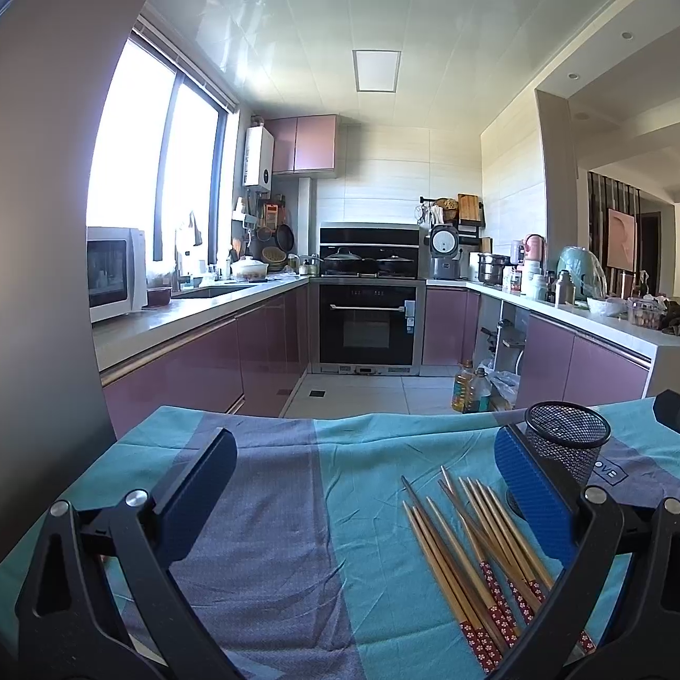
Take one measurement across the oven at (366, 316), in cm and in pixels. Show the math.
True size: about 75.4 cm
Opposite edges: (365, 373), (368, 278)
Size in pixels = sqrt((368 - 365)^2 + (373 - 278)^2) = 95 px
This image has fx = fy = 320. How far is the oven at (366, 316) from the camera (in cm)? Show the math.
Depth = focal length * true size / size in pixels = 320 * 75.4 / 95 = 254.0 cm
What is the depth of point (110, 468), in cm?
21.7
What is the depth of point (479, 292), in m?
2.23
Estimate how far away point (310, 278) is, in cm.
243.3
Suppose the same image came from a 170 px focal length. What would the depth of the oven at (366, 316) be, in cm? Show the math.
Depth = focal length * true size / size in pixels = 170 * 75.4 / 95 = 134.9 cm
